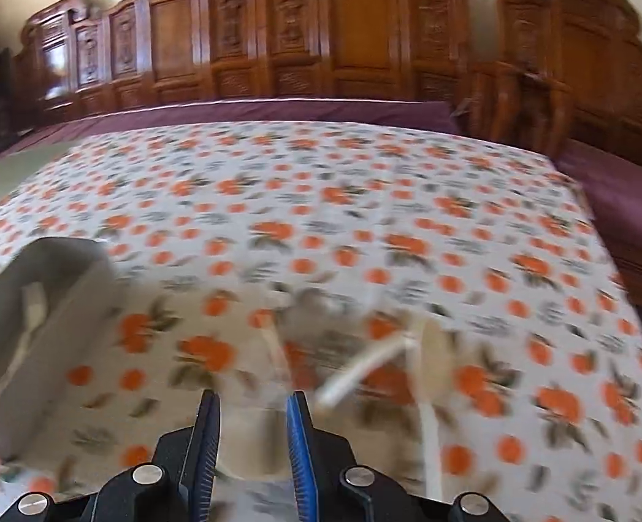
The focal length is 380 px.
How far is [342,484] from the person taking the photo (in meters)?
0.07

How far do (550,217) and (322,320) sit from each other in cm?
35.1

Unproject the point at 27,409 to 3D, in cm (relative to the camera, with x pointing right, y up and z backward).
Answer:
(-20.8, -10.2, -19.5)

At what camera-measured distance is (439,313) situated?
303 mm

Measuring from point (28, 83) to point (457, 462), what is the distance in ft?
7.35

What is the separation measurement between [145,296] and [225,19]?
1257mm

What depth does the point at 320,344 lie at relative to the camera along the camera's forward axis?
0.28 metres

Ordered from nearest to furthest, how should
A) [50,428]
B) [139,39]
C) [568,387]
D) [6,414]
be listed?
[6,414] → [50,428] → [568,387] → [139,39]

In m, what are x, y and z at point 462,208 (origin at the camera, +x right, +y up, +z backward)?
(0.171, 0.066, -0.433)

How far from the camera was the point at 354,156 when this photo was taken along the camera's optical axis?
542 mm

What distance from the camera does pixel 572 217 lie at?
0.44 meters

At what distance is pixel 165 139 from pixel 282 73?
2.389ft

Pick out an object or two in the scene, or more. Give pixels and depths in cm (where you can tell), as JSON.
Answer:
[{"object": "tray", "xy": [9, 387], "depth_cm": 17.9}, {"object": "pale spoon bowl", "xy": [255, 442]}]

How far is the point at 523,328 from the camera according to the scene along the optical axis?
11.39 inches

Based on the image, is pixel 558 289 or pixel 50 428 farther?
pixel 558 289

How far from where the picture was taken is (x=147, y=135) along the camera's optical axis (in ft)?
2.26

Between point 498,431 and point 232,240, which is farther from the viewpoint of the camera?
point 232,240

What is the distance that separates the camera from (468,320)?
0.30 metres
